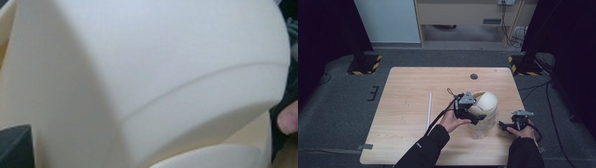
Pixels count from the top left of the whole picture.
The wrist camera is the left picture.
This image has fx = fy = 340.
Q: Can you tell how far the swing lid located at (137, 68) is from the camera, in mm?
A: About 83 mm.
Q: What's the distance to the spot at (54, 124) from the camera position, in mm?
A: 87 mm or so.
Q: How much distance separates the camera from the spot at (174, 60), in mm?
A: The depth is 83 mm.
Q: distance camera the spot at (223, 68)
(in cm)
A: That's 8.3 cm.
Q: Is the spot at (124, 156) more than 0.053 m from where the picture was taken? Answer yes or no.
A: yes
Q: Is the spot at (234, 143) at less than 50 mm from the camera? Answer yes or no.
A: no
